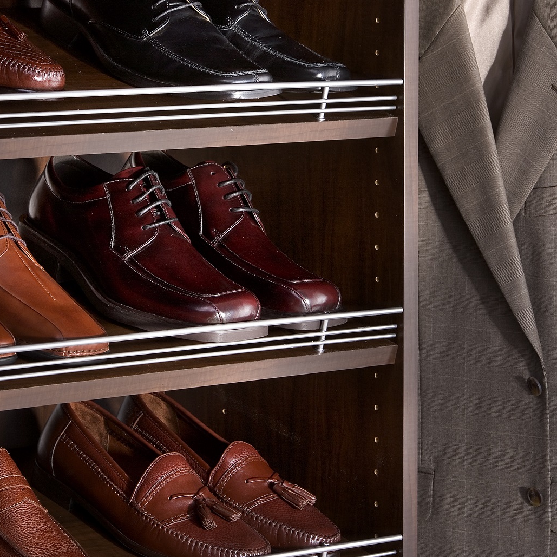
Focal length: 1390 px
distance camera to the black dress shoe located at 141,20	1.30 meters.
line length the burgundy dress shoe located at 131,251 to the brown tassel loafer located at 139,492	0.23 meters.
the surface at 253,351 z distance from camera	1.30 meters.
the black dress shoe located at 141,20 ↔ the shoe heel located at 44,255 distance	0.36 meters.
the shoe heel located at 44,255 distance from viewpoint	1.55 meters.
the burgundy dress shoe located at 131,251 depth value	1.31 meters.
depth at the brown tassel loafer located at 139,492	1.33 meters.
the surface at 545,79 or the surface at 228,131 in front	The surface at 228,131.
